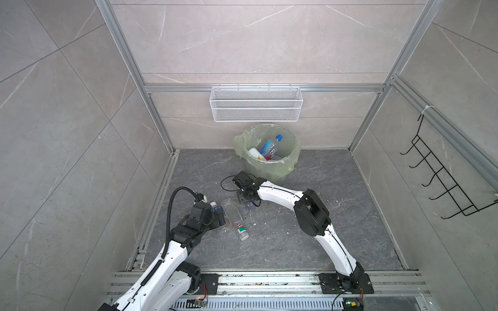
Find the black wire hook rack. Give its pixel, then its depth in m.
(467, 207), 0.588 m
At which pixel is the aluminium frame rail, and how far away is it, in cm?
(106, 8), 68.3 cm
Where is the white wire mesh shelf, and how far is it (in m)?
(227, 106), 0.952 m
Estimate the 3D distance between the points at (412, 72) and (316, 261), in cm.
90.6
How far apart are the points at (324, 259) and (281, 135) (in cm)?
59.9
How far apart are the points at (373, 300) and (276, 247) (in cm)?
40.6
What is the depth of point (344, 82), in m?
0.933
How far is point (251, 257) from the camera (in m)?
0.821
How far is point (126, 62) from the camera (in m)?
0.820
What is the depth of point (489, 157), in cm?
54.7
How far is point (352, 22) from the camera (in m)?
0.743
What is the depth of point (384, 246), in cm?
84.9
